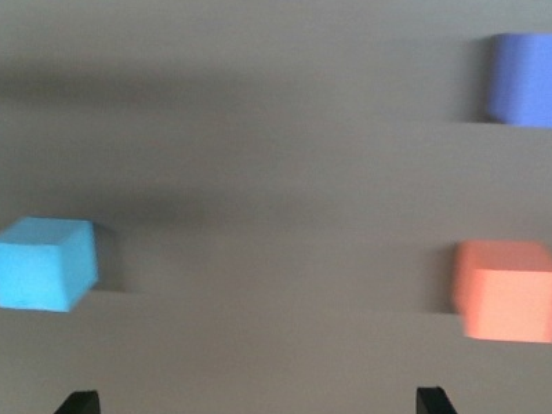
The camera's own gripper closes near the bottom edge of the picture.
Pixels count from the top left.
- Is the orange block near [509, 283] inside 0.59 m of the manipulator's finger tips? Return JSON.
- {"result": true}
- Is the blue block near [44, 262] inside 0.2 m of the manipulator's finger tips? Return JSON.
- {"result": false}
